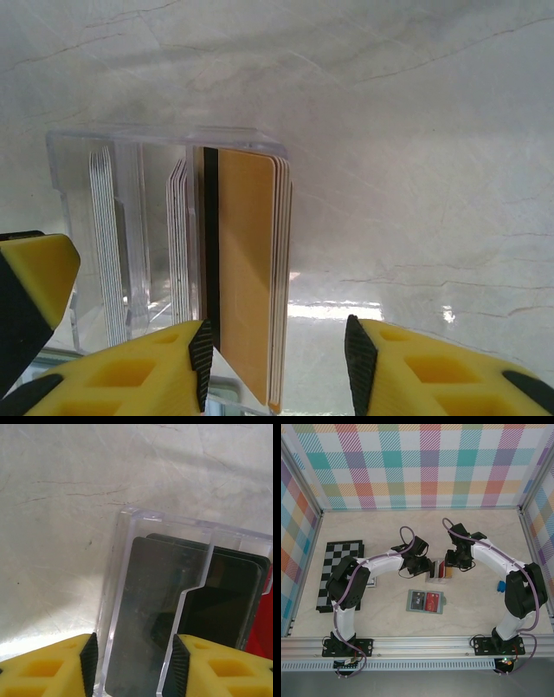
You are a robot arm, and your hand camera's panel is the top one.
Quick one: is the orange-tan card near (247, 261) leftward of the tool tip?
[a] Yes
[b] No
Answer:
a
how far do I still have to push forward to be even with the orange-tan card near (247, 261)
[a] 3.7 cm
[b] 1.8 cm
Answer:
a
